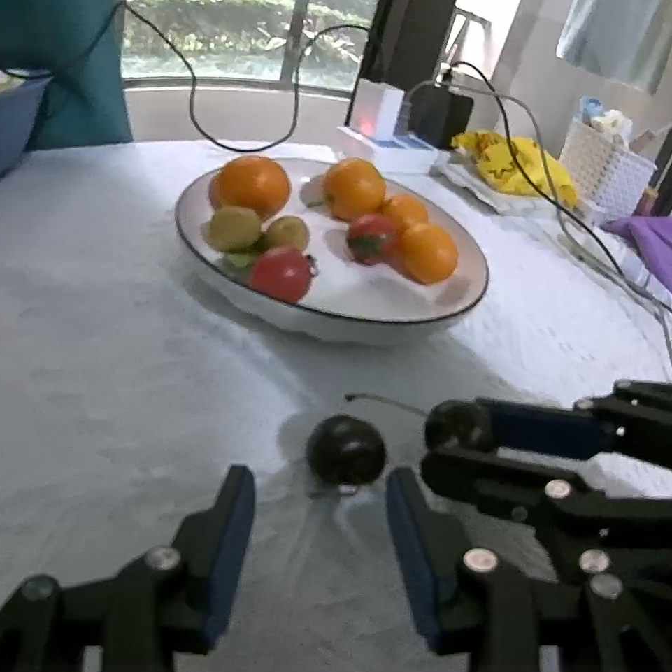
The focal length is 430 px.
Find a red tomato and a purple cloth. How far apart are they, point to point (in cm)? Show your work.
Red tomato: at (282, 273), depth ~ 18.7 cm
Purple cloth: at (667, 244), depth ~ 37.6 cm
Difference in the image plane ~ 46.3 cm
Depth difference = 37.6 - 18.7 = 18.9 cm
Total distance = sqrt(difference in the image plane**2 + depth difference**2) = sqrt(46.3**2 + 18.9**2) = 50.0 cm
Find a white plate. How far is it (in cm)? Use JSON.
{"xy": [360, 304], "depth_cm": 21.8}
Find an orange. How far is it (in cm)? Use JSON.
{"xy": [426, 247], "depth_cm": 22.7}
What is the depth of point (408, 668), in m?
0.109
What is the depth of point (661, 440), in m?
0.116
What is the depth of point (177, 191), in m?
0.275
